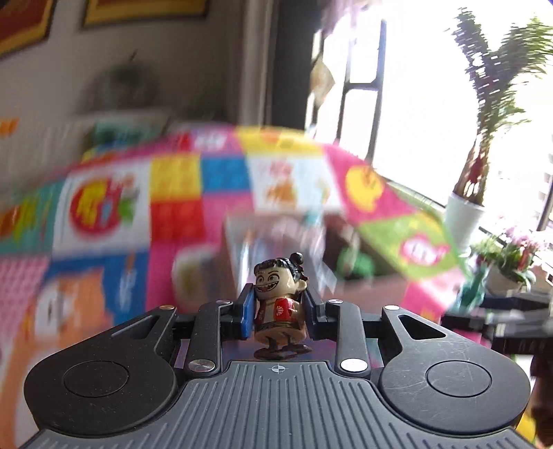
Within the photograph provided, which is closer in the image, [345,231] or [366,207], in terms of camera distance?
[345,231]

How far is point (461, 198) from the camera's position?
1.336 metres

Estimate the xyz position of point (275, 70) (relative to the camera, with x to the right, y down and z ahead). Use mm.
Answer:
(-6, -645, 918)

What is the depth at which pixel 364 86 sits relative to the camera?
2.528 metres

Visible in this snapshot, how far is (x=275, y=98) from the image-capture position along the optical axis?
978mm

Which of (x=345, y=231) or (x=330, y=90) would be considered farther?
(x=330, y=90)

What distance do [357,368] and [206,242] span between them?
39.2cm

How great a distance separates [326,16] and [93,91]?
2.006 m

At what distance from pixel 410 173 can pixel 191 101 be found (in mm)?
2128

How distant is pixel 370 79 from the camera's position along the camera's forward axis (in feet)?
8.094

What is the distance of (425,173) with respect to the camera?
2144 millimetres

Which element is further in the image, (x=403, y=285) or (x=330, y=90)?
(x=330, y=90)

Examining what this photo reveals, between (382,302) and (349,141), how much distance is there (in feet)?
10.163

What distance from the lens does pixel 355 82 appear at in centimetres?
266.3

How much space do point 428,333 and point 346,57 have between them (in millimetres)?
3510

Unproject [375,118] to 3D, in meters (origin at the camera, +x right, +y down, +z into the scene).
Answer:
(1.070, -1.197, 2.492)

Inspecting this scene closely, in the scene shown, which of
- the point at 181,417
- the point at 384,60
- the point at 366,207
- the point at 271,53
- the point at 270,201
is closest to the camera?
the point at 181,417

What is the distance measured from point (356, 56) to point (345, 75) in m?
0.311

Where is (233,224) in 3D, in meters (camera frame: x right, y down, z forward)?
(-0.059, -0.005, 0.344)

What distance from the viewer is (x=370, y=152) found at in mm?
2650

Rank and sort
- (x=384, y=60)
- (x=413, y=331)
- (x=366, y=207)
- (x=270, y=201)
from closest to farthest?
1. (x=413, y=331)
2. (x=270, y=201)
3. (x=366, y=207)
4. (x=384, y=60)

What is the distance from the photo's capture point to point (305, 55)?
976mm

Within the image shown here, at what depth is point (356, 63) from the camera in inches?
101.67
